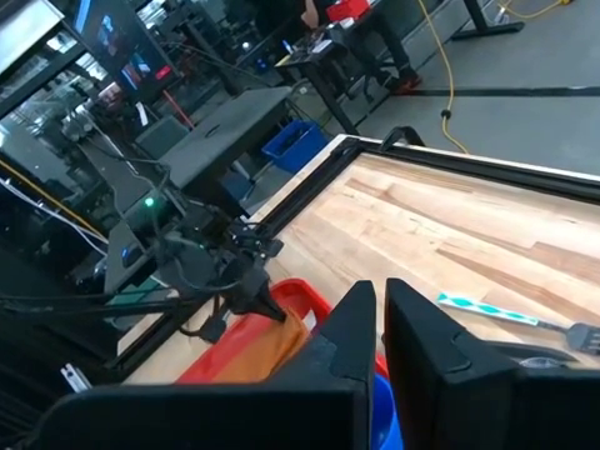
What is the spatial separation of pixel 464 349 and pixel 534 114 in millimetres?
2386

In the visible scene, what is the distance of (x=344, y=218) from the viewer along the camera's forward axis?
0.767 m

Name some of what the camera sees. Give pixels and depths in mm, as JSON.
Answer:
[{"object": "light wooden table", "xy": [518, 261], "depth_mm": 451}, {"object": "folded brown napkin", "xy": [263, 356], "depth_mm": 608}, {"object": "pale blue handle", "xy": [535, 321], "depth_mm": 385}, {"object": "red plastic tray", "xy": [304, 300], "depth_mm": 652}]

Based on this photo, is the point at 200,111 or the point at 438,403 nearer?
the point at 438,403

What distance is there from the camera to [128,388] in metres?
0.036

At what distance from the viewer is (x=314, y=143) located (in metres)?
3.224

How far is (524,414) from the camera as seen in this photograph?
0.036m

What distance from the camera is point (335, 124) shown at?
11.215 ft

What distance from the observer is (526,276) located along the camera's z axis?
1.409 ft

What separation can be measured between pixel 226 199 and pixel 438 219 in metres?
0.758

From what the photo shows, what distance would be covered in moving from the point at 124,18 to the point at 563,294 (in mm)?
1206

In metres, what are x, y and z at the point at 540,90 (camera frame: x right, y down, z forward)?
(1.343, -0.751, 2.132)

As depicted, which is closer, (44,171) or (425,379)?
(425,379)

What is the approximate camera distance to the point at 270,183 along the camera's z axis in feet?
10.830

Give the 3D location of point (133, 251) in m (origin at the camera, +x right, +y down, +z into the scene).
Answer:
(-0.492, 0.080, 1.250)

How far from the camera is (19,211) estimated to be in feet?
11.520

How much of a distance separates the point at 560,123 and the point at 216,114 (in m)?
1.608

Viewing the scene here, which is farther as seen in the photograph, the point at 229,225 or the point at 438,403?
the point at 229,225
